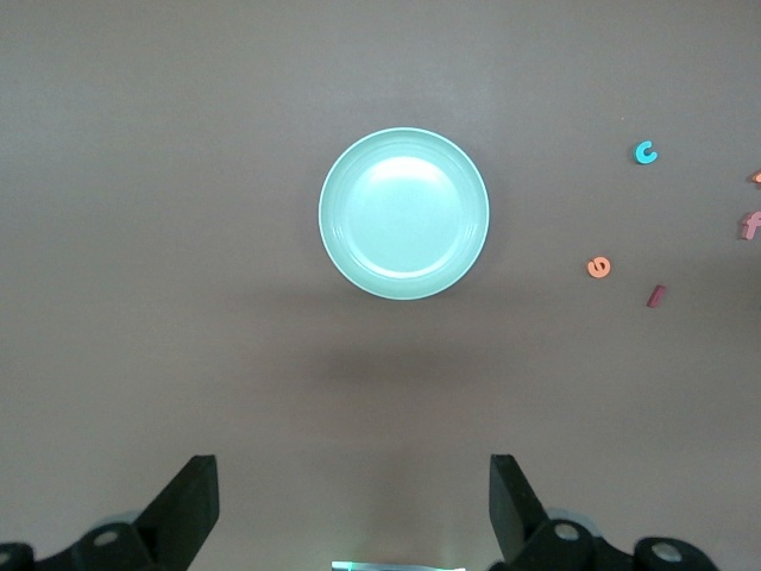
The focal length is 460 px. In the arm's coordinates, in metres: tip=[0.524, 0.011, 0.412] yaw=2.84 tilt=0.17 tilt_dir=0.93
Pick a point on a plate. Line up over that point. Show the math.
Plate: at (402, 199)
Going straight down, the gripper lands at: (394, 257)
Gap right in the picture ≈ 0.010 m
Gap up in the picture ≈ 0.070 m
Picture right, in the arm's axes = (cos(yaw), sin(yaw)) = (cos(2.84), sin(2.84)) = (-0.955, 0.297)
Picture up, in the arm's axes = (-sin(yaw), cos(yaw)) = (-0.297, -0.955)
Move = gap right · picture right + gap up · picture up = 0.010 · (-0.955, 0.297) + 0.070 · (-0.297, -0.955) = (-0.030, -0.064) m
Target = tip + move = (0.524, 0.011) + (-0.030, -0.064) = (0.494, -0.053) m
Distance to move = √((-0.030)² + (-0.064)²) = 0.071 m
Lined up before the move (within 0.02 m)? 0.071 ≥ 0.02, so no
